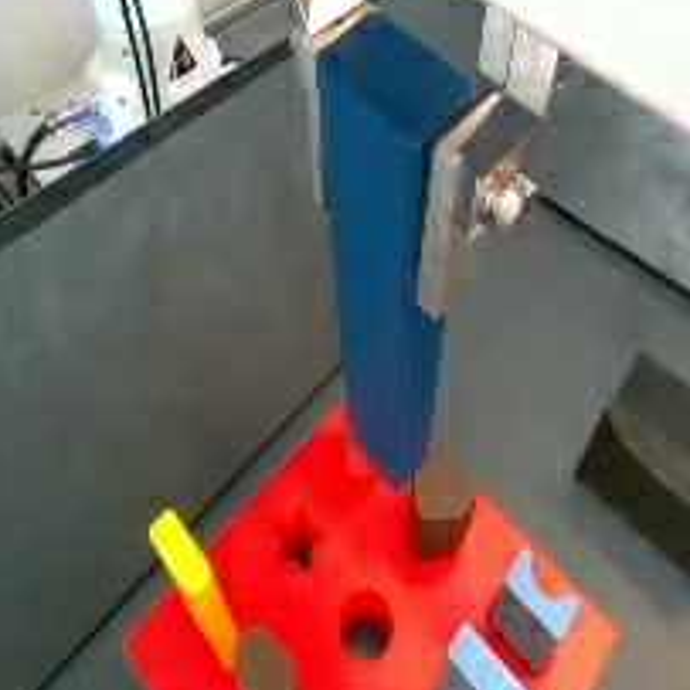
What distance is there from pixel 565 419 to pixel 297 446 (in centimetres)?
24.5

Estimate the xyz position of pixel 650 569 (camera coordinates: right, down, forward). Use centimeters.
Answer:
(24.2, 13.3, 41.4)

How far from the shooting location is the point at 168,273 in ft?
1.399

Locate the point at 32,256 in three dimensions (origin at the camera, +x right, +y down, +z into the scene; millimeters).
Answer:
(-221, -47, 377)

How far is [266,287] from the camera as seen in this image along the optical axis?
471 mm

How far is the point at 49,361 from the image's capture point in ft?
1.253

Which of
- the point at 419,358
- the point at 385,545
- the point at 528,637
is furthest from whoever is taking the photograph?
the point at 385,545

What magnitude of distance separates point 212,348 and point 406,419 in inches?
11.04

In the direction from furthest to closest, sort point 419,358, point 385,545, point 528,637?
point 385,545
point 528,637
point 419,358

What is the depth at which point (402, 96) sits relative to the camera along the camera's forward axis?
12.2cm

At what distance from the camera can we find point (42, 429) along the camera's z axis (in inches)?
14.92

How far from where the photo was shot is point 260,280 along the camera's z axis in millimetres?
468

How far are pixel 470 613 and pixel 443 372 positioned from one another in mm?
197

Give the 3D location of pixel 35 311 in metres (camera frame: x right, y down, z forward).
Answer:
(-0.218, -0.018, 0.378)

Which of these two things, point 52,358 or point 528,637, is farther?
point 52,358

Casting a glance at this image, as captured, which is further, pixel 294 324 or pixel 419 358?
pixel 294 324

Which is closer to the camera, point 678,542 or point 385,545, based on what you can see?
point 385,545

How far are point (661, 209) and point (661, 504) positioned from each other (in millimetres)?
277

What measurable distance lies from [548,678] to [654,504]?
14.7 centimetres

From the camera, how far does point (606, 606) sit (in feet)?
1.316

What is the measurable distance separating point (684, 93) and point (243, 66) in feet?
1.666

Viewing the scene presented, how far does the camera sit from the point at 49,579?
1.249 feet

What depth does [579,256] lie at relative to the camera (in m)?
0.587
